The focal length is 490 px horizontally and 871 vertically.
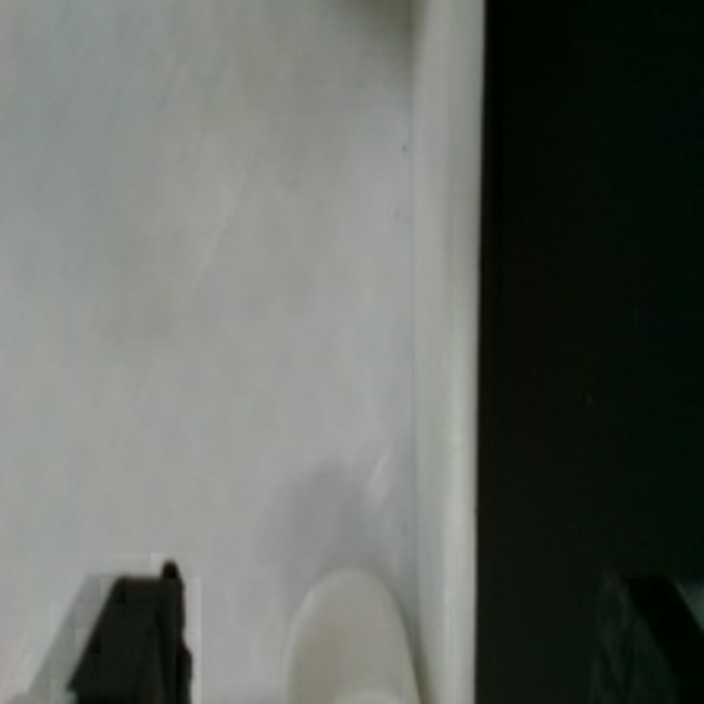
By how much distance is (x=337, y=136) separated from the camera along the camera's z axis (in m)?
0.110

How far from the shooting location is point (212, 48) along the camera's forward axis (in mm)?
104

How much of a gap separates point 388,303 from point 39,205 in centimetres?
7.6

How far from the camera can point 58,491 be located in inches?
4.50

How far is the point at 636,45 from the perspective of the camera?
0.118 meters

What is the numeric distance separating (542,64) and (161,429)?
0.100 m

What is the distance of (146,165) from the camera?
106mm

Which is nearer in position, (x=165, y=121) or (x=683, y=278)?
(x=165, y=121)

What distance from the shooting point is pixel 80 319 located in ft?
0.359

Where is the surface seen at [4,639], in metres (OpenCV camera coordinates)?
(-0.083, 0.039, 0.117)

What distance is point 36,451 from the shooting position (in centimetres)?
11.2

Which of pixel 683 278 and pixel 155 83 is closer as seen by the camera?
pixel 155 83

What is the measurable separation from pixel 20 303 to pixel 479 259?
4.08 inches

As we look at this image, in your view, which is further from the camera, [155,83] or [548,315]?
[548,315]

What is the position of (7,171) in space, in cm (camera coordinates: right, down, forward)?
(-7.3, -2.1, 10.3)

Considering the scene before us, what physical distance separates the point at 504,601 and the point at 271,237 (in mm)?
84

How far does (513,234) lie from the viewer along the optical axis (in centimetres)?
12.2

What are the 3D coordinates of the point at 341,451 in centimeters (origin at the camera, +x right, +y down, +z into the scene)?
(-0.4, 1.4, 12.2)

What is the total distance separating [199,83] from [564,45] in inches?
3.25

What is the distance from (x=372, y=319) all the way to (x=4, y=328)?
0.264 ft

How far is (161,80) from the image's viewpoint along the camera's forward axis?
10.4 centimetres
